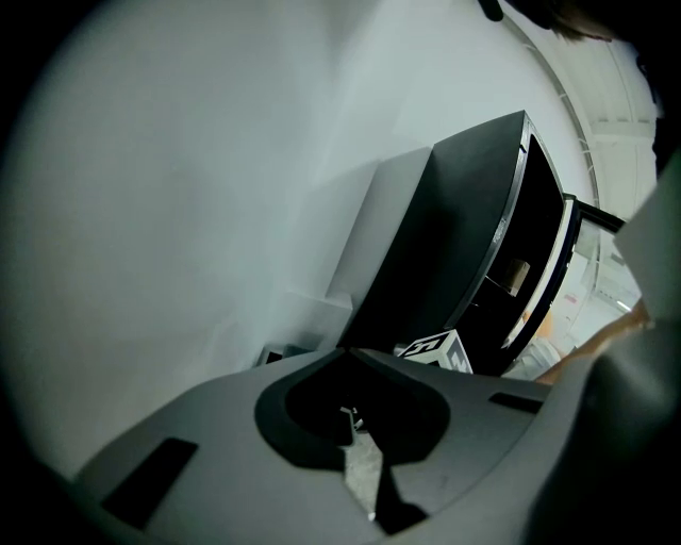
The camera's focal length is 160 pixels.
* **measured depth of the spot at (304,174):** 30.1 cm
* **the spot at (351,121) farther than the spot at (467,184) by:** 6.2 cm
* **the dark fridge @ (459,245) camera depth:** 29.0 cm
* **dist the dark fridge @ (459,245) to the spot at (351,121):** 42.6 cm
* **distance camera to the spot at (415,146):** 45.2 cm
* **3D distance between the spot at (384,198) and the spot at (331,270):** 30.4 cm
